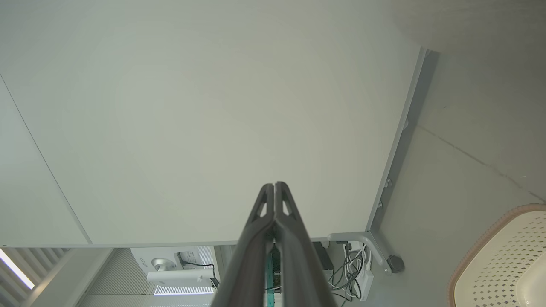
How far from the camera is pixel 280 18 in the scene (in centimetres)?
52.3

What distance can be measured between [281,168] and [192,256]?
0.931 meters

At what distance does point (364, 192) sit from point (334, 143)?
0.255 m

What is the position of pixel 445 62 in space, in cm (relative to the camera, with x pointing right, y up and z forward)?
(49.4, 31.2, 58.1)

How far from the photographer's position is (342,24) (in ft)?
1.762

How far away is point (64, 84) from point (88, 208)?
0.450 meters

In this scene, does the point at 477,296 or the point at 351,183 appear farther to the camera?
the point at 351,183

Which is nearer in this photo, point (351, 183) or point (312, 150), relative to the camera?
point (312, 150)

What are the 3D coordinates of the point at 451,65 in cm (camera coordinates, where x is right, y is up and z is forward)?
(49.5, 29.5, 56.3)

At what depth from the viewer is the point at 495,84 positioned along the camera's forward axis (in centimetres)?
44.8

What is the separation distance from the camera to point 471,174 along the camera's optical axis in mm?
515

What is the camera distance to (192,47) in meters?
0.540

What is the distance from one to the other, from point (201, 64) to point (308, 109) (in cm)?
32.9

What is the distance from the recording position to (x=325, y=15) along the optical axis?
525mm

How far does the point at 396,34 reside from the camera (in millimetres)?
553

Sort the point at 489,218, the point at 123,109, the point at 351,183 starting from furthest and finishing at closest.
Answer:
1. the point at 351,183
2. the point at 123,109
3. the point at 489,218

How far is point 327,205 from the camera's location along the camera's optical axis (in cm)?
83.2

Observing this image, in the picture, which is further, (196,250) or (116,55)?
(196,250)

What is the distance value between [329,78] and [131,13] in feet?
1.743

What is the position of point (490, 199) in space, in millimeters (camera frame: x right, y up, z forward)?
(504, -66, 467)

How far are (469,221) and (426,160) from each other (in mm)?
221

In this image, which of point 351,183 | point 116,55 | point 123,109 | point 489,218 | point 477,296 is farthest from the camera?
point 351,183

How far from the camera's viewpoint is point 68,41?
49.6 centimetres
